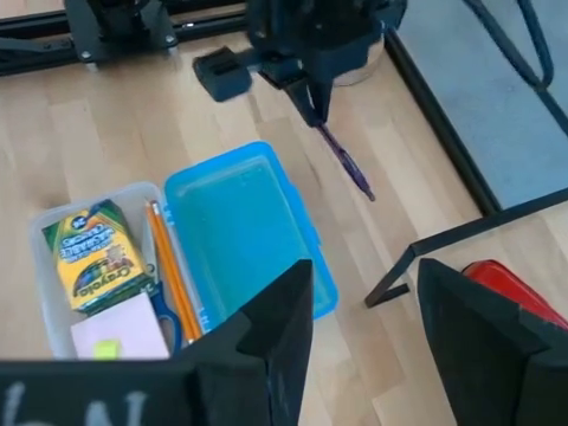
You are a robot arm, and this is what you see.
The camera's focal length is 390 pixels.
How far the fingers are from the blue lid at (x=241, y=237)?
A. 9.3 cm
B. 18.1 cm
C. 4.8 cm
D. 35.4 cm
D.
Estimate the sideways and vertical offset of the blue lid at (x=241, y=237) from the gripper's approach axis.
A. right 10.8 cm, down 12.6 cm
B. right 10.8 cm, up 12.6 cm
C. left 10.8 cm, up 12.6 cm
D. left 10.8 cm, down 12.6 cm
D.
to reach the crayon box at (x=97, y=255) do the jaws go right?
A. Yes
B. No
B.
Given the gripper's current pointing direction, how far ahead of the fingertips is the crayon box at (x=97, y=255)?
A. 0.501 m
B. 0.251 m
B.
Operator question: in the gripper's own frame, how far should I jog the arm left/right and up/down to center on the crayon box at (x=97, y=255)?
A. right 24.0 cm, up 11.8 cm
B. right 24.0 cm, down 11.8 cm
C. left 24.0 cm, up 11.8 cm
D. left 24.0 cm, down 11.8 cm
D.
